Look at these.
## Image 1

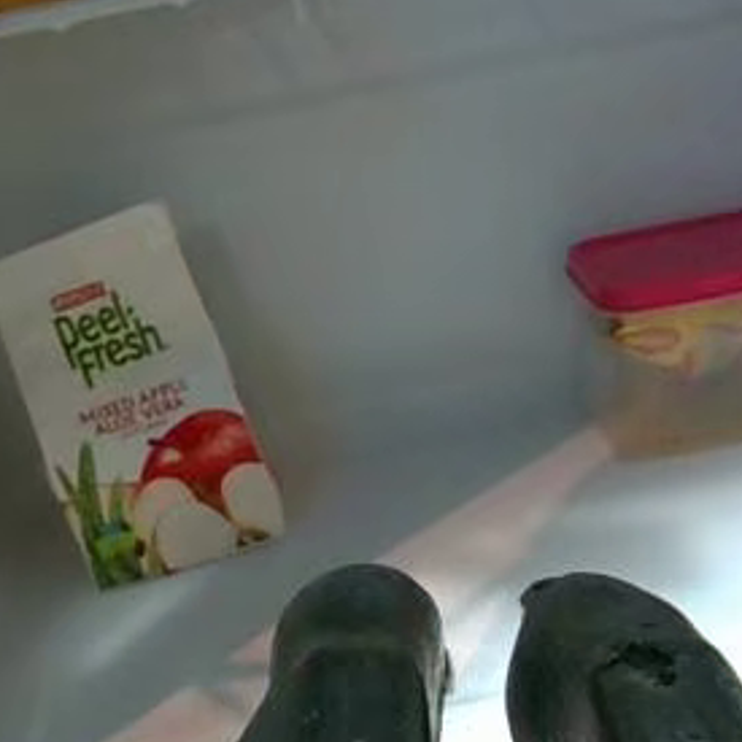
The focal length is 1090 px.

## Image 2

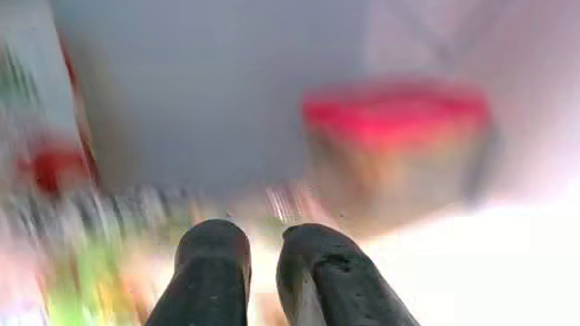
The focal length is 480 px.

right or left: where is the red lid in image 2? right
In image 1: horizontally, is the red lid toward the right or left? right
